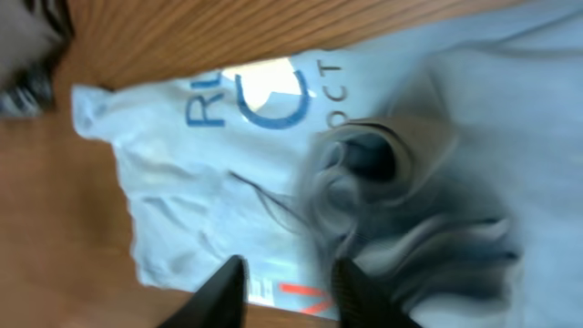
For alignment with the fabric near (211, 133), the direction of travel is left.
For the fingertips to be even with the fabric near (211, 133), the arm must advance 143 mm.
